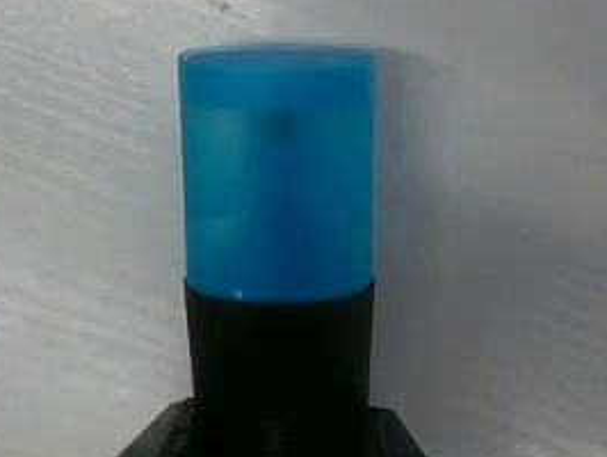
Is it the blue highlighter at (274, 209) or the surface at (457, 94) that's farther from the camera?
surface at (457, 94)

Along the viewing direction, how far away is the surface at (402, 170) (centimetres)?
14.5

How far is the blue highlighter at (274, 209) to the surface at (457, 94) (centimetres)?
4.0

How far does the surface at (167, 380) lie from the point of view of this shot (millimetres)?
157

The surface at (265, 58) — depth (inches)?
5.0

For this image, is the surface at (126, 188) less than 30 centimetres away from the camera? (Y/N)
Y

